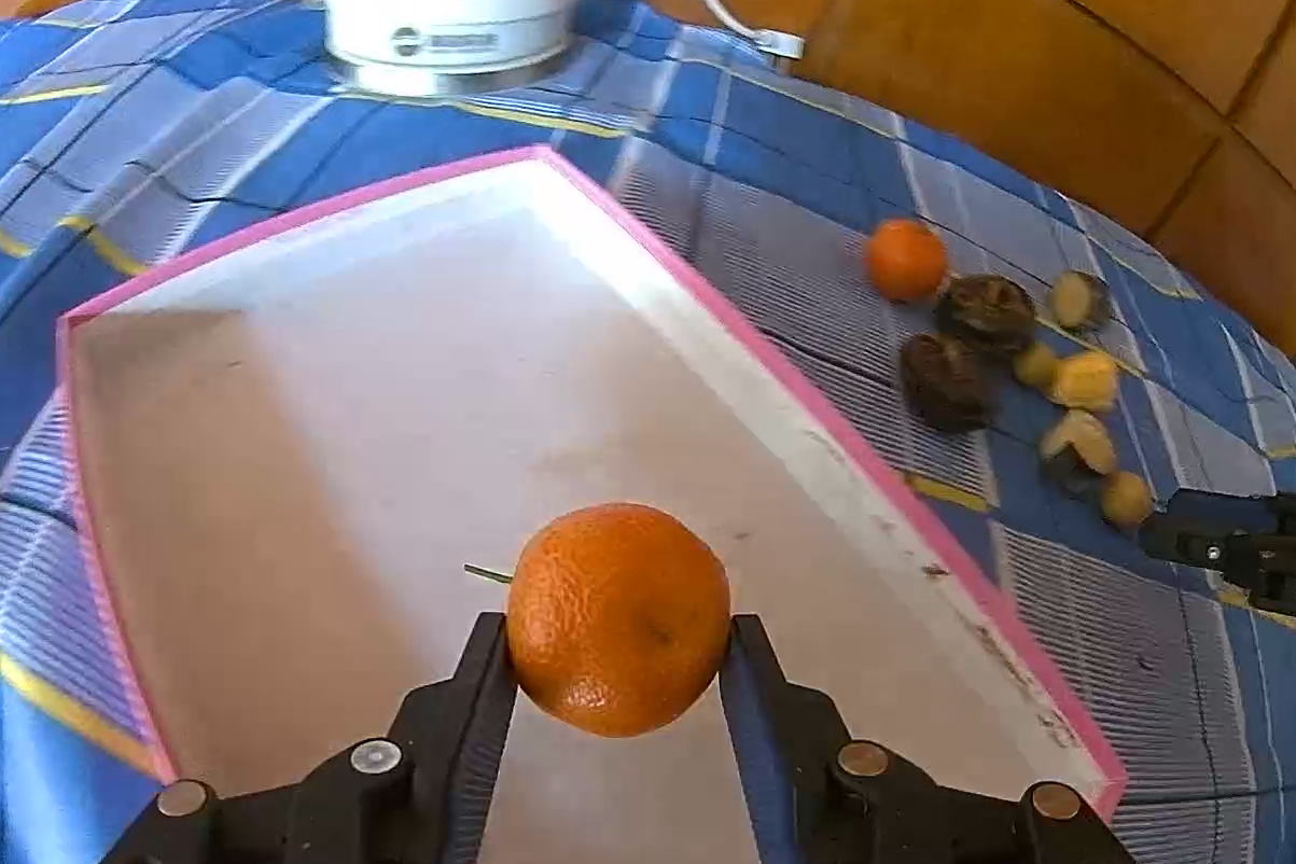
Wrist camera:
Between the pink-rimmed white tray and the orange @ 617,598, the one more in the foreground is the orange.
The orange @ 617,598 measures 3.5 centimeters across.
